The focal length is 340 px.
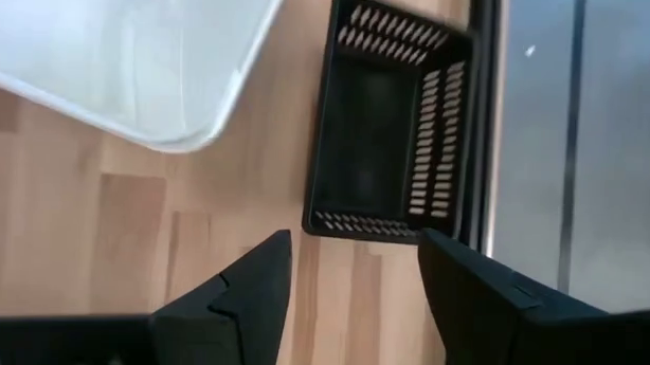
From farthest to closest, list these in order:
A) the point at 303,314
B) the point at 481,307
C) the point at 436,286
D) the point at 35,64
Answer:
the point at 303,314 > the point at 35,64 > the point at 436,286 > the point at 481,307

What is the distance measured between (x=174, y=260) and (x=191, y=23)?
16.0 centimetres

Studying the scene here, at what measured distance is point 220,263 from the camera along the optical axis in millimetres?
242

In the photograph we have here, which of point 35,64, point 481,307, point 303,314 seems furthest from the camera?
point 303,314

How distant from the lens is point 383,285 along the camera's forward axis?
286 mm

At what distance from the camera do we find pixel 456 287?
81 millimetres

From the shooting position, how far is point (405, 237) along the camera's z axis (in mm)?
234

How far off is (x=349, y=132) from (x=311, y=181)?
0.218ft

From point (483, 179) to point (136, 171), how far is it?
0.882 feet

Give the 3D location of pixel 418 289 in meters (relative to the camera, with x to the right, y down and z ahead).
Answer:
(0.082, 0.093, 0.298)

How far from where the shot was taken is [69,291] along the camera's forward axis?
0.211 meters

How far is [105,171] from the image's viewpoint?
218 mm

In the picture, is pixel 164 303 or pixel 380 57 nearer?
pixel 164 303

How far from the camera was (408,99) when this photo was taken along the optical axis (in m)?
0.291

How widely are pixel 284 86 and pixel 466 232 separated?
194 millimetres

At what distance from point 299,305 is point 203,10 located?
221 millimetres

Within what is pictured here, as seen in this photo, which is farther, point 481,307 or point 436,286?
point 436,286

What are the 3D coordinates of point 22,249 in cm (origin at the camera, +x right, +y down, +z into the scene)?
(-18.1, 4.0, 20.3)

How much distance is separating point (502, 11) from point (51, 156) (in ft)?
1.206

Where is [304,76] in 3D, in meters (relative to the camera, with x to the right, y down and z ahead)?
(-0.016, -0.081, 0.262)

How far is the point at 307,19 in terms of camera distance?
26.3cm

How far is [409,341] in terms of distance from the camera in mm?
295

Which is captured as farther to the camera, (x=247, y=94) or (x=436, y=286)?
(x=247, y=94)
